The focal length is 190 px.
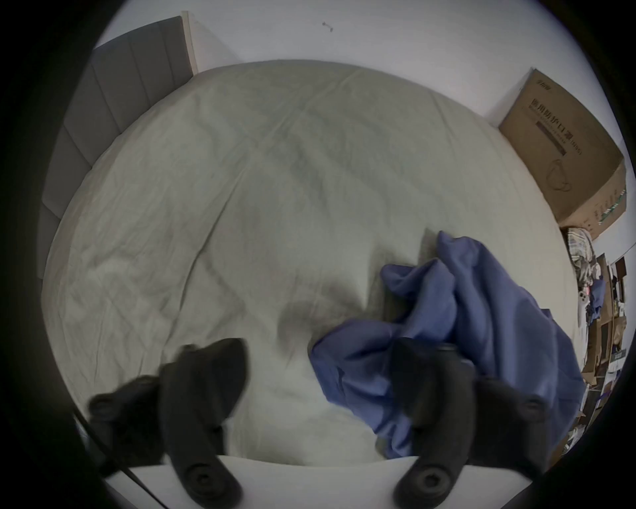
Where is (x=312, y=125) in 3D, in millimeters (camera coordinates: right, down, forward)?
(-8, -182, 223)

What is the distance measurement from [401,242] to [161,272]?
0.719 ft

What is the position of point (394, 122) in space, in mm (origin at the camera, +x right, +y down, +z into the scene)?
(131, -230, 256)

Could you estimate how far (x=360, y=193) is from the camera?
178 millimetres

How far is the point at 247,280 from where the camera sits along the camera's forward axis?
0.446 feet

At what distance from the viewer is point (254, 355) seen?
0.380ft

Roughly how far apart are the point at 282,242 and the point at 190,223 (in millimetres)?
94

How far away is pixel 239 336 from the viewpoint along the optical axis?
0.119m

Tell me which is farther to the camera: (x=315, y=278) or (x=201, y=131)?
(x=201, y=131)

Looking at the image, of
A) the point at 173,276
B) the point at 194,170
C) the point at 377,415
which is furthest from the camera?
the point at 194,170

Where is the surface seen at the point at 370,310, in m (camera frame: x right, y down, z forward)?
(0.039, 0.042, 0.135)

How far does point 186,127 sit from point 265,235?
0.282m

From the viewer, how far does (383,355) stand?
4.12 inches

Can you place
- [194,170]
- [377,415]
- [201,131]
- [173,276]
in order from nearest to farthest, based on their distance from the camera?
1. [377,415]
2. [173,276]
3. [194,170]
4. [201,131]

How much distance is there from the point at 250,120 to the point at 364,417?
1.206 feet

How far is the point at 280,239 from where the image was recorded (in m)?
0.151

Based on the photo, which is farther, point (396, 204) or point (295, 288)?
point (396, 204)

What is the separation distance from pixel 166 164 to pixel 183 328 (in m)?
0.218

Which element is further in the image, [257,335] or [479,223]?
[479,223]

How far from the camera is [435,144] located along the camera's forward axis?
24.5 centimetres

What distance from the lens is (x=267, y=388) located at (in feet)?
0.352

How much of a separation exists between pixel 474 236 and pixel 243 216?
255 millimetres

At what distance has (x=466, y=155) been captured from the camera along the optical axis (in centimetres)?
25.2
